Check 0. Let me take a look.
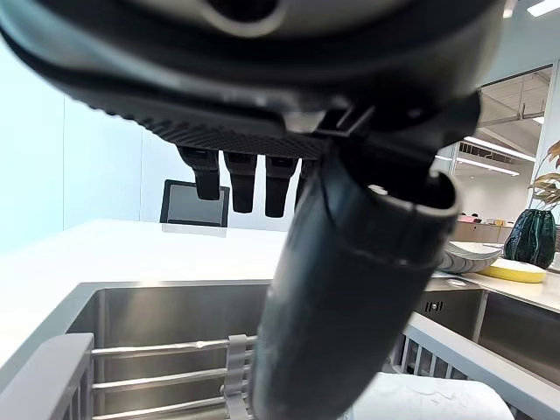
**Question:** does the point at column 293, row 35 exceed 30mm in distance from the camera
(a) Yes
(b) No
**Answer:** a

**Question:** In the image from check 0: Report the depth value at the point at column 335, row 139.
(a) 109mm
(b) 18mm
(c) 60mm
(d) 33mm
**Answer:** c

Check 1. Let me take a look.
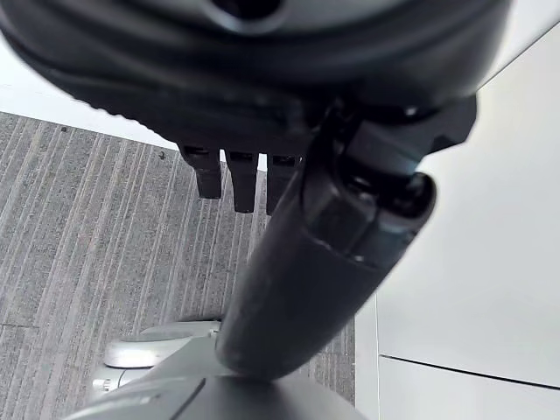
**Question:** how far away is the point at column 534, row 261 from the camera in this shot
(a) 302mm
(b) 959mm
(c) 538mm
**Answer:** a

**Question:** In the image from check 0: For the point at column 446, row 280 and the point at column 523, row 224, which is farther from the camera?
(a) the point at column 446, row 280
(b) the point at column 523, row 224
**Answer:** b

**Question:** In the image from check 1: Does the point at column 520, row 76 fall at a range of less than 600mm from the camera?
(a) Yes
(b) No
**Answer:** a

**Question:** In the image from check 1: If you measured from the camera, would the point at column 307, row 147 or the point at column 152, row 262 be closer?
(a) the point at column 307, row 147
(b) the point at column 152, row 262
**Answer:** a

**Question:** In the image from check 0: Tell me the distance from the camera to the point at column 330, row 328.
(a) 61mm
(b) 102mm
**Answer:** a

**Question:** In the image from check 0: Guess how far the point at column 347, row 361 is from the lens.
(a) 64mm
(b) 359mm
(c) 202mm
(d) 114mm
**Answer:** a

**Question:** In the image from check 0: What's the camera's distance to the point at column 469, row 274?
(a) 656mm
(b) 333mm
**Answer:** a

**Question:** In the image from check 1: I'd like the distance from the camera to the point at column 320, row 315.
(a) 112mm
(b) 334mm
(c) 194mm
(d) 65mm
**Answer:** d

